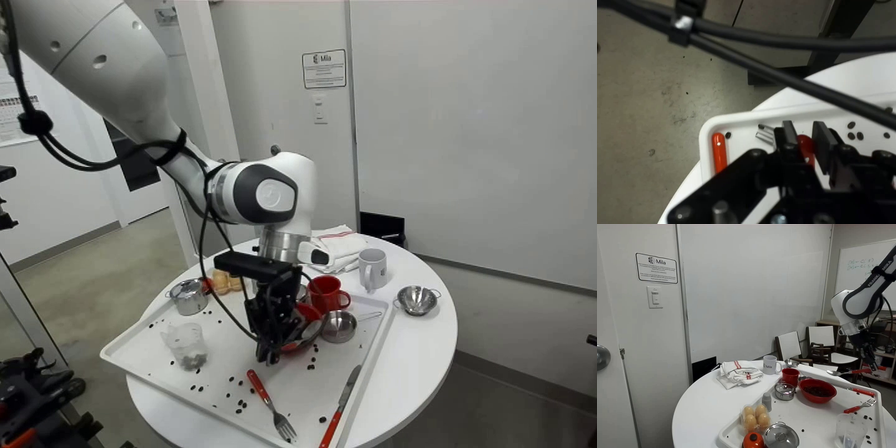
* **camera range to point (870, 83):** 0.33 meters
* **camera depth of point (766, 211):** 0.31 meters
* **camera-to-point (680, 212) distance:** 0.08 meters
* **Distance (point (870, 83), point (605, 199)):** 1.22 meters
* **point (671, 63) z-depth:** 1.19 meters
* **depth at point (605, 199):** 1.10 meters
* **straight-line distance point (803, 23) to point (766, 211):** 1.06 meters
